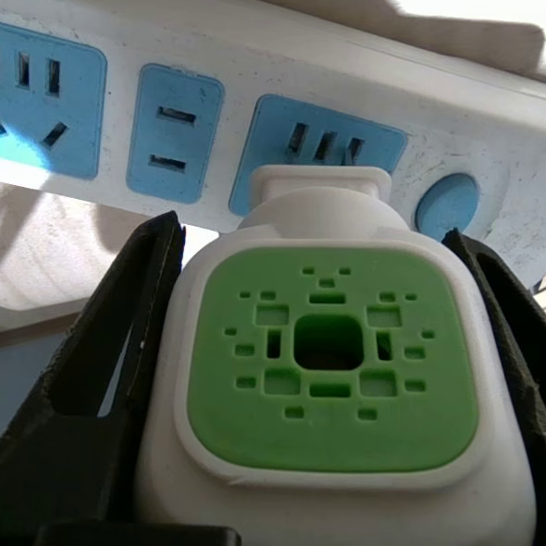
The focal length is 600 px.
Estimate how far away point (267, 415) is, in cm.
7.4
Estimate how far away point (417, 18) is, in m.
0.14
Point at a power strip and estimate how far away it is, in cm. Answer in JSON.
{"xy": [105, 84], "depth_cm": 14.3}
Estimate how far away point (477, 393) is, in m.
0.07
